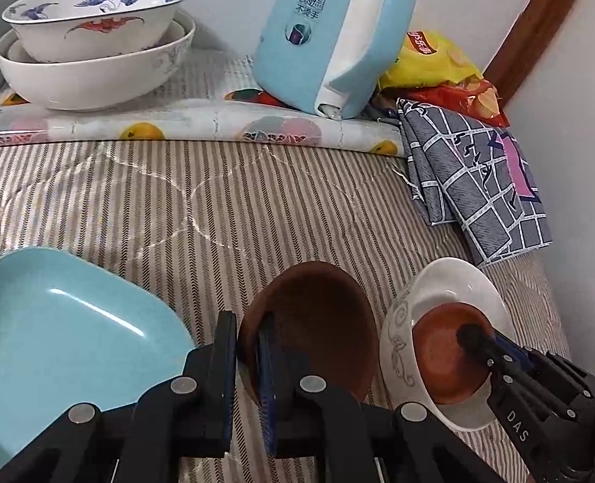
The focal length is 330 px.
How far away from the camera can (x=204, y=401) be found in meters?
0.072

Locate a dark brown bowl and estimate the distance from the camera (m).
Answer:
(318, 325), 0.140 m

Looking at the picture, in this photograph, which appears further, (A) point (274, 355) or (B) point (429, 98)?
(B) point (429, 98)

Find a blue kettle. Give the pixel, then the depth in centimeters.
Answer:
(334, 26), 25.7 centimeters

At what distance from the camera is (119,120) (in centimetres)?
22.7

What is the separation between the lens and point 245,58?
0.381 m

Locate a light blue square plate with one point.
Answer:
(47, 347)

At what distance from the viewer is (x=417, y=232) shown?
31.6cm

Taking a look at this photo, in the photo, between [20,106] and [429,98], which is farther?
[429,98]

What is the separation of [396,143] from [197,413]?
33.8 cm

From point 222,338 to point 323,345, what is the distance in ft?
0.190

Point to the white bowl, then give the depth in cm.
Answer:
(453, 288), 23.3 cm

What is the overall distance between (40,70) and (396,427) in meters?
0.276

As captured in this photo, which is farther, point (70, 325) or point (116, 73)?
point (116, 73)

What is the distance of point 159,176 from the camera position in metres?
0.239

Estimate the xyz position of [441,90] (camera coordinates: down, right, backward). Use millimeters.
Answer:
(-208, 210, -398)

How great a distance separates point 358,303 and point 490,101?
1.344 ft

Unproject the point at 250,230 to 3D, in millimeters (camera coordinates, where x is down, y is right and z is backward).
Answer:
(-8, -35, -243)

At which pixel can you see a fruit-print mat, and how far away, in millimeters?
[142,129], 235 millimeters

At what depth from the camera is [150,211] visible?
22.0 centimetres

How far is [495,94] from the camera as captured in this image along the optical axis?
1.261 ft

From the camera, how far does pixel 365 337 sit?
0.135 metres
